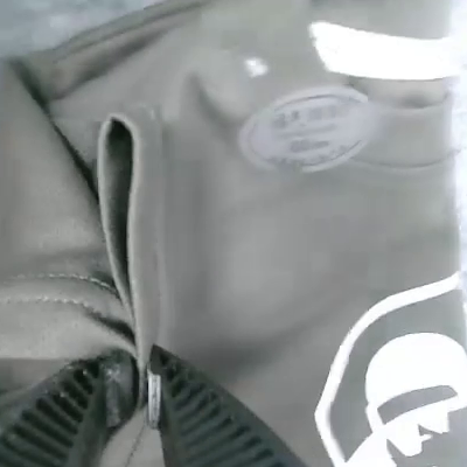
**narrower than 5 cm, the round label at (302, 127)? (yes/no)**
Yes

